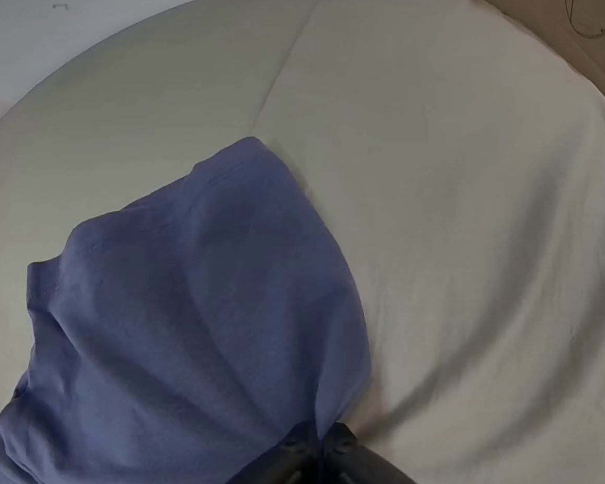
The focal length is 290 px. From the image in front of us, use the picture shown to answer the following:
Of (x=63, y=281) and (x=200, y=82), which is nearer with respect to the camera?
(x=63, y=281)

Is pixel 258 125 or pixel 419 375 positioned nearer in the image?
pixel 419 375

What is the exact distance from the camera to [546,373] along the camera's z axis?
82mm

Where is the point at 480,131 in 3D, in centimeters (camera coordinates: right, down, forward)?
(10.6, -7.3, 15.4)

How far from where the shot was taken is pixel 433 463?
0.262 ft

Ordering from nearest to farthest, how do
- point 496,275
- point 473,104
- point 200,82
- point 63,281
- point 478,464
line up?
point 478,464 → point 496,275 → point 63,281 → point 473,104 → point 200,82

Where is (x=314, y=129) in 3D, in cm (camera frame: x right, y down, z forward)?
(0.6, -6.5, 16.5)

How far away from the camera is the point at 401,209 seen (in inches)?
5.08

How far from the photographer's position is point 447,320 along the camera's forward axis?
100mm

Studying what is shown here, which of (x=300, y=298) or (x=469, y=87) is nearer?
(x=300, y=298)

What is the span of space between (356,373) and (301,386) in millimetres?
22

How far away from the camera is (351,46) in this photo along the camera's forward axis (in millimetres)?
228

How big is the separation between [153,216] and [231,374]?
0.318ft

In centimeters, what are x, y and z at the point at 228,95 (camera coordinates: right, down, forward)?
(-5.4, -11.0, 20.1)

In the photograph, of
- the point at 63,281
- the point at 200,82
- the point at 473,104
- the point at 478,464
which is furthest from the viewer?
the point at 200,82

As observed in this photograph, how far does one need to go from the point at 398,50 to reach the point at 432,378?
0.256 m

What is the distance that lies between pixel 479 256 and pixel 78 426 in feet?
0.729

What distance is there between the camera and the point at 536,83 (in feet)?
0.635

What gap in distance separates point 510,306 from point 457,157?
0.084m

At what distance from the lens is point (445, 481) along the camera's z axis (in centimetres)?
7.5

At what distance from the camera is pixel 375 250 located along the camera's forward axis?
0.120 metres

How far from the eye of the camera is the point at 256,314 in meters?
0.119

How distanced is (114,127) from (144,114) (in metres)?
0.031
